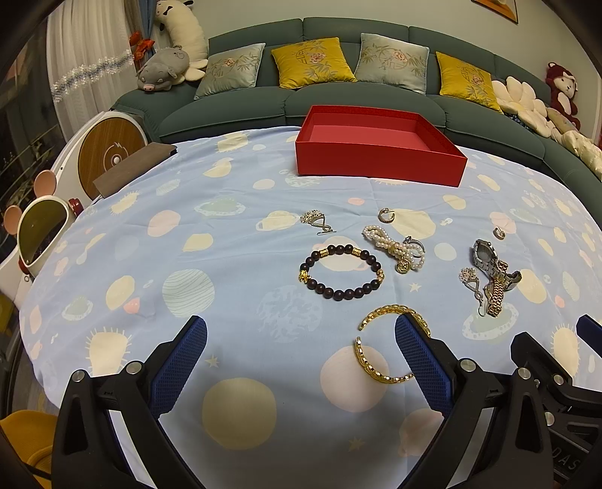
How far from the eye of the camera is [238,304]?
0.177 m

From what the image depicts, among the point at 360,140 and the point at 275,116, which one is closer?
the point at 360,140

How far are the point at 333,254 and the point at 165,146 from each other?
0.509m

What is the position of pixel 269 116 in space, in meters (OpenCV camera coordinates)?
(-0.140, -0.578, 0.860)

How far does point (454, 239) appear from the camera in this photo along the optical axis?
207mm

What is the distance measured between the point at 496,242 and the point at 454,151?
0.155m

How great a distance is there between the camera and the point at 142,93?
0.823m

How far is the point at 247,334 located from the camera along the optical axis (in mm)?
160

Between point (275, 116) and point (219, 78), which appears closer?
point (275, 116)

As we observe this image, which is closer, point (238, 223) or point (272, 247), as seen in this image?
point (272, 247)

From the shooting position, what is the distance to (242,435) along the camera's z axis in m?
0.109

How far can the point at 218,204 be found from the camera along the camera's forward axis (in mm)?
277

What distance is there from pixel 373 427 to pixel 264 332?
101mm

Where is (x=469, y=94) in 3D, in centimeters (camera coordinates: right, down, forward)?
(92.5, -87.4, 81.1)

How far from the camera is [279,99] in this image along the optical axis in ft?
2.800

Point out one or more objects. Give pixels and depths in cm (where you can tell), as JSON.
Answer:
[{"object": "empty red box", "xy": [376, 156], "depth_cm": 26.7}, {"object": "green sofa", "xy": [338, 98], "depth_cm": 80.9}, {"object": "blue planet-print cloth", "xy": [225, 263], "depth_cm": 20.6}, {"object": "pearl bracelet", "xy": [393, 246]}, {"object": "dark bead bracelet", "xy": [340, 271]}, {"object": "silver brooch", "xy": [317, 220], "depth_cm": 24.1}]

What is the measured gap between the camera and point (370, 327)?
0.516ft

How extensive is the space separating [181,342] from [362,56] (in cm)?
151.2
